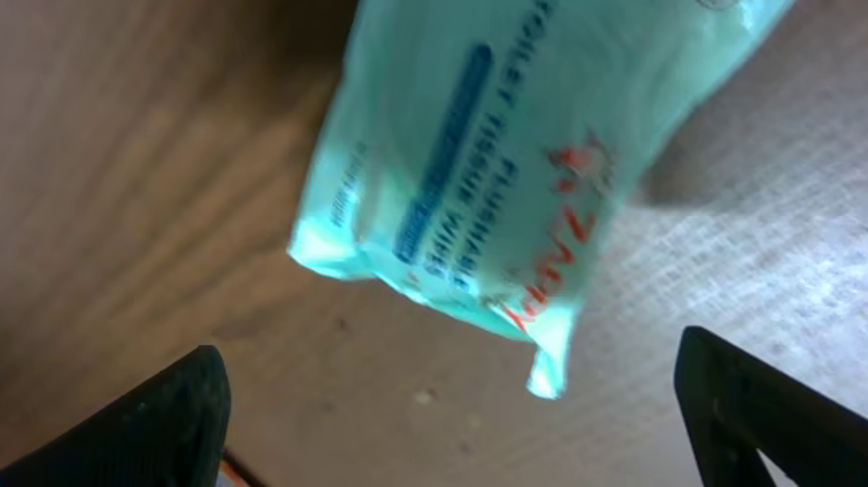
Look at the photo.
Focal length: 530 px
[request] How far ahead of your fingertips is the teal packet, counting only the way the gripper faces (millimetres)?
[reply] 18 mm
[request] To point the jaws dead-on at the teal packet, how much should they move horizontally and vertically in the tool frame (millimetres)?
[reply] 20 mm to the right / 62 mm up
